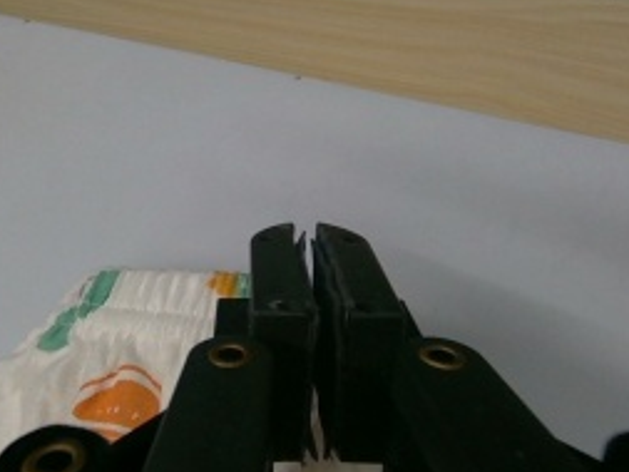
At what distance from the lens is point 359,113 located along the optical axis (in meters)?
0.20

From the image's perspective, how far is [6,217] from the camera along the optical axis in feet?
0.69

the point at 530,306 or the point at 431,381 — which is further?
the point at 530,306

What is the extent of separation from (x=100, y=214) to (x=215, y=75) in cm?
7.9

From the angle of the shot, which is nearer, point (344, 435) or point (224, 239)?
point (344, 435)

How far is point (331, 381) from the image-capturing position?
0.265 feet

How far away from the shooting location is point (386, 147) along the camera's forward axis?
186 millimetres

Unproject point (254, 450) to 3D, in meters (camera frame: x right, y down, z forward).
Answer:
(-0.006, 0.022, 0.056)

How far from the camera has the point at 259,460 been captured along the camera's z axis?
5.5 centimetres

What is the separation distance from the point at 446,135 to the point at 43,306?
15.0 centimetres

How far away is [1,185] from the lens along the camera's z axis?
0.23 m

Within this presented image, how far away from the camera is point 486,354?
141mm

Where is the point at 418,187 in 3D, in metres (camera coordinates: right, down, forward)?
(0.032, -0.015, 0.173)

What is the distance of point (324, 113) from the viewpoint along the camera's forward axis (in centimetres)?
20.2

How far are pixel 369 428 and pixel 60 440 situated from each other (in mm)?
43

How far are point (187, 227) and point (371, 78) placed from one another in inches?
4.32

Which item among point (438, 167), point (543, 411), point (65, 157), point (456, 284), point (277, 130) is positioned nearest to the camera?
point (543, 411)

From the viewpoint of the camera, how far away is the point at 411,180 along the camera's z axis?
0.576 ft

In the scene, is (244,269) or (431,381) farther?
(244,269)

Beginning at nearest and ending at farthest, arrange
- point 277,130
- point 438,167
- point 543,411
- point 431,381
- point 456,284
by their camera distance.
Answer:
1. point 431,381
2. point 543,411
3. point 456,284
4. point 438,167
5. point 277,130

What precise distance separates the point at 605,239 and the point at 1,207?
22.0 cm

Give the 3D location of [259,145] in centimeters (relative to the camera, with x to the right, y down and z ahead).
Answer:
(-2.1, -3.4, 20.1)

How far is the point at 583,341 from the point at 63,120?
223mm
